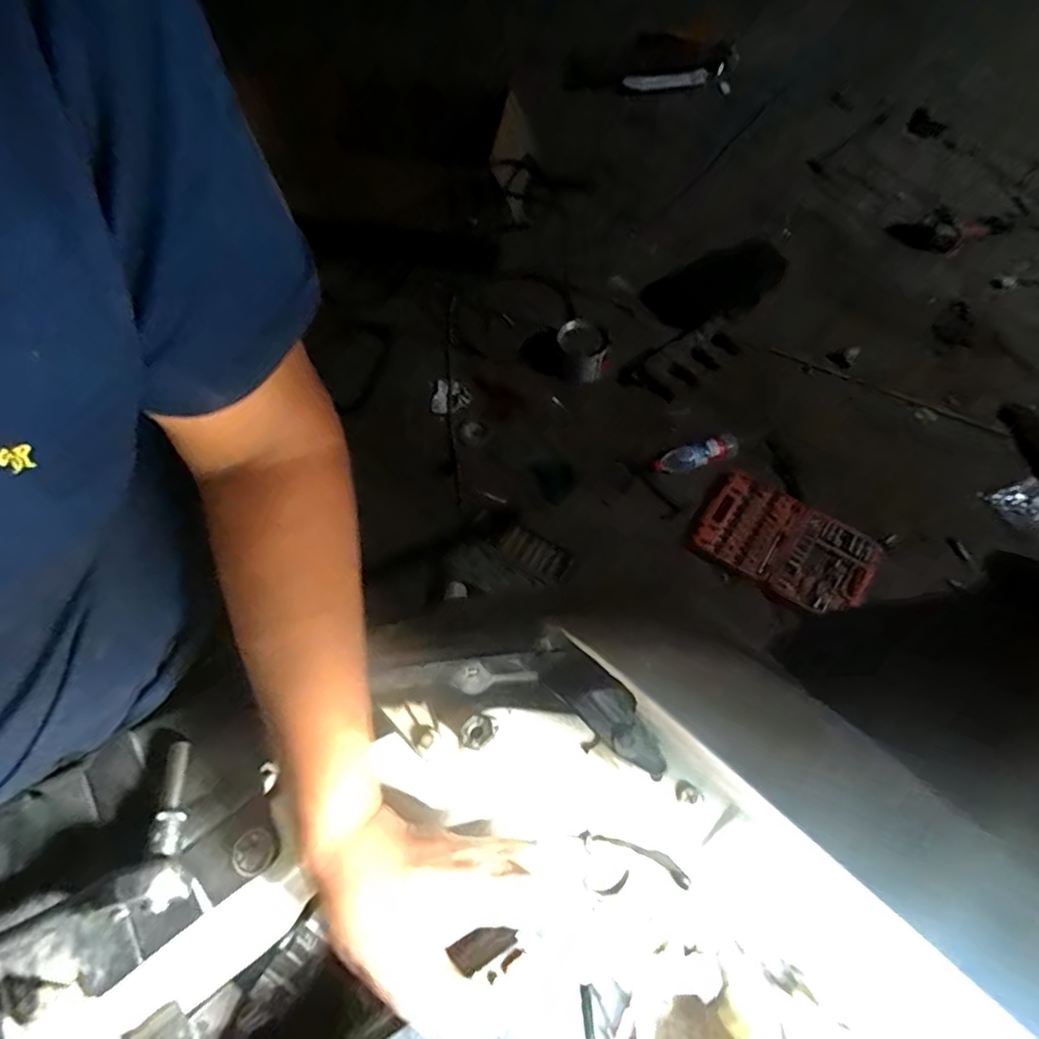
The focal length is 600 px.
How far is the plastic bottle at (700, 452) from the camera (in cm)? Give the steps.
Edges: (652, 469), (738, 442)
Real size ~ 23.5 cm
Apparent size = sqrt((738 - 652)**2 + (469 - 442)**2) = 90 px
Distance = focal length * real size / apparent size = 600 * 23.5 / 90 = 156.7 cm
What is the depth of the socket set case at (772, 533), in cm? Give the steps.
Edges: (701, 504), (866, 591)
Real size ~ 44.1 cm
Apparent size = sqrt((866 - 701)**2 + (591 - 504)**2) = 187 px
Distance = focal length * real size / apparent size = 600 * 44.1 / 187 = 141.5 cm
